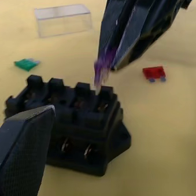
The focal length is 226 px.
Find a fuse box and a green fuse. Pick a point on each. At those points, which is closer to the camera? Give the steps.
Fuse box: pixel (69, 124), depth ≈ 13.4 cm
Green fuse: pixel (27, 65), depth ≈ 23.3 cm
Comparison: 13.4 < 23.3
Closer to the camera: fuse box
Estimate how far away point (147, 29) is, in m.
0.100
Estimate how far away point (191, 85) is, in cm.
20.8
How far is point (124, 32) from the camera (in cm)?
10.6
